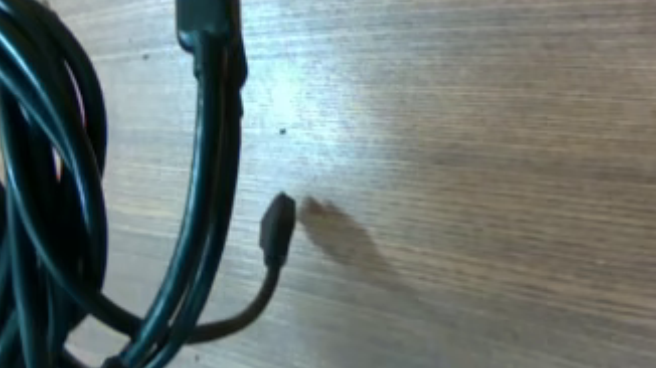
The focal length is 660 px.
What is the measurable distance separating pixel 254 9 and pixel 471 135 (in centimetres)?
13.6

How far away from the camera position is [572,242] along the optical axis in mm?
259

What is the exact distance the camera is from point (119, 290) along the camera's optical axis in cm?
38.6

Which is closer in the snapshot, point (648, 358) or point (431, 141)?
point (648, 358)

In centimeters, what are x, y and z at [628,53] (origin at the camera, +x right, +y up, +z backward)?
(11.2, 4.9, -25.0)

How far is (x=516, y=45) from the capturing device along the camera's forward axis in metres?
0.270

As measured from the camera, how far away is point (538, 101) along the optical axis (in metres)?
0.266

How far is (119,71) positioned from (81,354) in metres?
0.179

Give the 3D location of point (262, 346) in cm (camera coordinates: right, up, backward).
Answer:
(-3.4, -8.2, -33.2)

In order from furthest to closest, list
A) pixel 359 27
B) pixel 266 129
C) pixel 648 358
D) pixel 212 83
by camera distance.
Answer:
1. pixel 266 129
2. pixel 359 27
3. pixel 648 358
4. pixel 212 83

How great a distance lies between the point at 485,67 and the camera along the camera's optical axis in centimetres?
27.7

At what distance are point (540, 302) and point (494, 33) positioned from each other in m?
0.111

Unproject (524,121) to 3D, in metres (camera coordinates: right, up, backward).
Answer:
(0.079, 0.025, -0.268)

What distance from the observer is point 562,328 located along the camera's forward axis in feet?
0.852

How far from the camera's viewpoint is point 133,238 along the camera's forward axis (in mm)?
381

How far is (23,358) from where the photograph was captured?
160mm

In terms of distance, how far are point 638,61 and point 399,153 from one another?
10.1 centimetres

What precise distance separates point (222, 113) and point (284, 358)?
0.210 metres

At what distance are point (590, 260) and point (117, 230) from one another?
26.3 centimetres

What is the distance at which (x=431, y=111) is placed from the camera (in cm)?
28.9

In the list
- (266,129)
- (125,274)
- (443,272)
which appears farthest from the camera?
(125,274)

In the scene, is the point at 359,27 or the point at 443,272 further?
the point at 359,27

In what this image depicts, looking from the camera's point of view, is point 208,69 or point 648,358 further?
point 648,358
